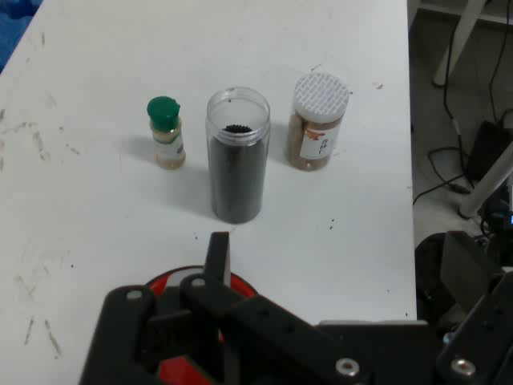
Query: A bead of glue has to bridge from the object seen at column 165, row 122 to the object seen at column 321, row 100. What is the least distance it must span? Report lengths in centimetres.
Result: Roughly 12.9 centimeters
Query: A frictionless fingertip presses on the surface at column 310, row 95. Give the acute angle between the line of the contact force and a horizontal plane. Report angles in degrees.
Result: Roughly 88 deg
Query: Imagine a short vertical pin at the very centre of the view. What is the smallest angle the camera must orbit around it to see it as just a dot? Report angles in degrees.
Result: Roughly 31 deg
